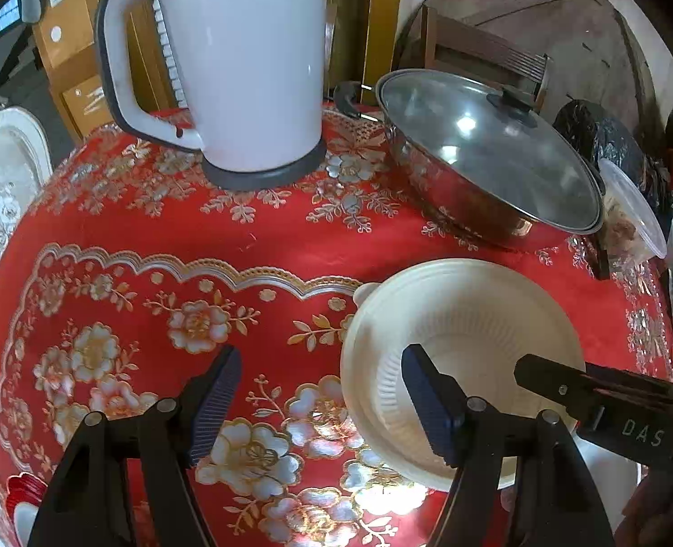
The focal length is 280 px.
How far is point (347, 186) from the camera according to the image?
26.0 cm

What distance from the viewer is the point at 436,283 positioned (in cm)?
17.0

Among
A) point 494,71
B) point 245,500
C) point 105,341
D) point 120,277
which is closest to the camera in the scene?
point 245,500

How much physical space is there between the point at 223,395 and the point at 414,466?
8.3cm

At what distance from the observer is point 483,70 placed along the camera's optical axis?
0.50 meters

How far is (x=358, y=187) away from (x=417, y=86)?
145 millimetres

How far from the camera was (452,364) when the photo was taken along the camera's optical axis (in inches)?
6.65

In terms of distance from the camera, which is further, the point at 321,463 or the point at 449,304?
the point at 449,304

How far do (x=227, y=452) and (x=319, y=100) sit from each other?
290 millimetres

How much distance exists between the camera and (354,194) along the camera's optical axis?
10.04 inches

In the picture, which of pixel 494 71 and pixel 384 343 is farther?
pixel 494 71

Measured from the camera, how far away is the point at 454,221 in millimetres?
221

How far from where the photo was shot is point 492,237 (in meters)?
0.21

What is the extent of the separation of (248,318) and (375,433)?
11.9 centimetres

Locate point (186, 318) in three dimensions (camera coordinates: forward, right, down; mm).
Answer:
(184, -111, 33)

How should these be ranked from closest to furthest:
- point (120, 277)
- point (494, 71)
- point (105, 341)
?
1. point (105, 341)
2. point (120, 277)
3. point (494, 71)

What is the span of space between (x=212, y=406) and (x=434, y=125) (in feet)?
1.06

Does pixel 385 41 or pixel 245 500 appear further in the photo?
pixel 385 41

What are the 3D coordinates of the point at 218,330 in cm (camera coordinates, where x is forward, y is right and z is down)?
(18.1, -8.3, 4.1)

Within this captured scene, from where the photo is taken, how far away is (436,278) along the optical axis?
0.558 ft

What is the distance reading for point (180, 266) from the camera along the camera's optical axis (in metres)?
0.20

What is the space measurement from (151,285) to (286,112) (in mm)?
185

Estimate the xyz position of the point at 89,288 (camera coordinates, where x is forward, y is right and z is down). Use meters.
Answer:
(0.186, -0.232, 0.014)
